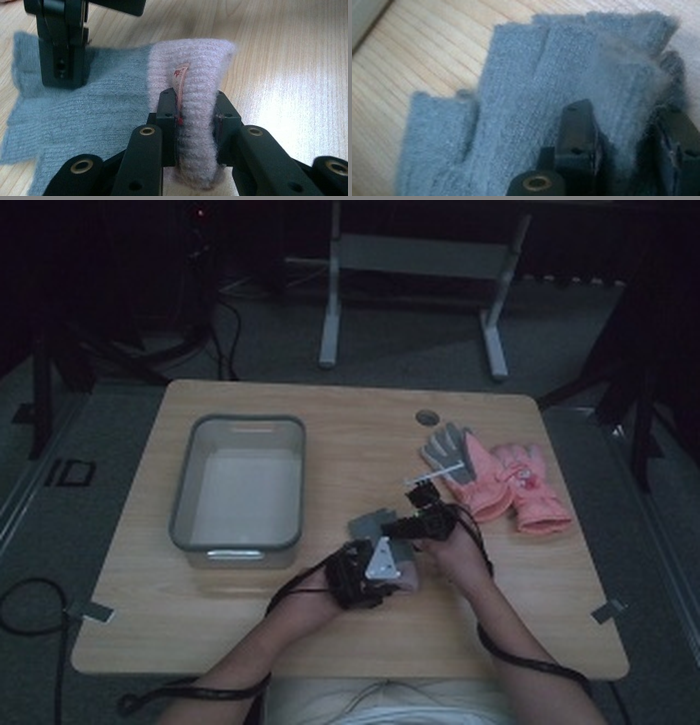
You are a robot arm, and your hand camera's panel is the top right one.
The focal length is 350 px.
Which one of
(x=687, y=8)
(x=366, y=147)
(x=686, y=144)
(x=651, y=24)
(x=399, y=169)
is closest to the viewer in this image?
(x=686, y=144)

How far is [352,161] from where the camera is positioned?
17.7 cm

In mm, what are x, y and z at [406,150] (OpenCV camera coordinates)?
(-46, 21, 147)

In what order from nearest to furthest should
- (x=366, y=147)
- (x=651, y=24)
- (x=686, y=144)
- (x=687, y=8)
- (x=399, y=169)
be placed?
(x=686, y=144) < (x=651, y=24) < (x=687, y=8) < (x=399, y=169) < (x=366, y=147)

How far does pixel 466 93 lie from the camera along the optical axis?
154 millimetres

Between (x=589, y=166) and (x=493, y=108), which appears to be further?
(x=493, y=108)

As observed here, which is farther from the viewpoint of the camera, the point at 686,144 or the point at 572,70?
the point at 572,70

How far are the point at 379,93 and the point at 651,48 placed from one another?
136mm

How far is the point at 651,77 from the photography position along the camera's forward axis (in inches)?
3.26

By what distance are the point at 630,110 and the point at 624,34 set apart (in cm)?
3.7

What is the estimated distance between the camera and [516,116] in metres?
0.12

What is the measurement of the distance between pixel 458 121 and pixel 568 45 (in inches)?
2.03

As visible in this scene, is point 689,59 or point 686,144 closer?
point 686,144

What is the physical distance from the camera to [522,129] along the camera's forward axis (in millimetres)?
112

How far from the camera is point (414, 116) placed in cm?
15.1

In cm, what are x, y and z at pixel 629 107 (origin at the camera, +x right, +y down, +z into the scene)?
(2.5, 0.2, 8.3)

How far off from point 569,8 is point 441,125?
70 mm

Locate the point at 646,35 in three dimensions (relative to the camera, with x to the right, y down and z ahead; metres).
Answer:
(0.037, -0.019, 0.102)

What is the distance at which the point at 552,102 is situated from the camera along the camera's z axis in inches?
4.36

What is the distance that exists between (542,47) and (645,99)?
0.162ft

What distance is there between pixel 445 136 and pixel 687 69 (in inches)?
3.64

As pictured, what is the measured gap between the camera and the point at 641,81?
83mm

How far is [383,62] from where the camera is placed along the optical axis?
189 millimetres
